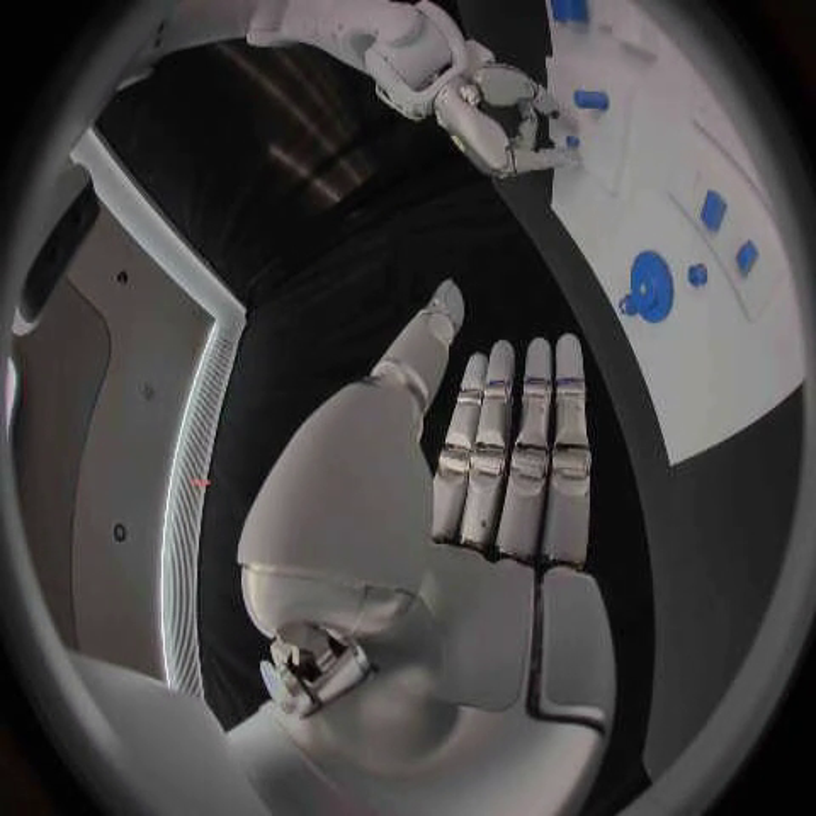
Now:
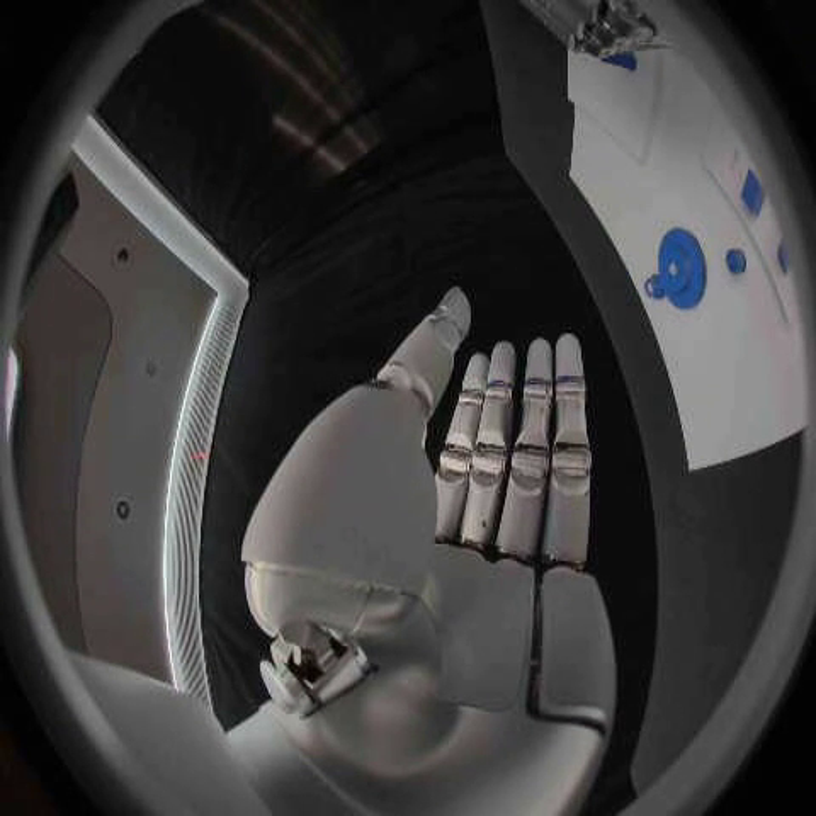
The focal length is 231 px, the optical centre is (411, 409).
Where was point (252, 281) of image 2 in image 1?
[250, 308]
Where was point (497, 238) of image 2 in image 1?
[486, 265]
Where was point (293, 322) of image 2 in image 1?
[290, 349]
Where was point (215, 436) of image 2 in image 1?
[212, 461]
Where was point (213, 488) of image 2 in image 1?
[211, 511]
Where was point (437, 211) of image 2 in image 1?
[429, 240]
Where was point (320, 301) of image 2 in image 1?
[317, 329]
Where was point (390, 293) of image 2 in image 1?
[385, 320]
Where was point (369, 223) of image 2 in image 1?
[364, 253]
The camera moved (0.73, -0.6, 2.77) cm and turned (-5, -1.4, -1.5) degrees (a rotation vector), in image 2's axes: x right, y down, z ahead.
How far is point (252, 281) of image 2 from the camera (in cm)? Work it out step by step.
In image 1: (250, 308)
Lens distortion: too large to triangulate
Depth ≈ 141.1 cm
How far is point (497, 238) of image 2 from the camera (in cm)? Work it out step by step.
In image 1: (486, 265)
Lens distortion: too large to triangulate
Depth ≈ 74.3 cm
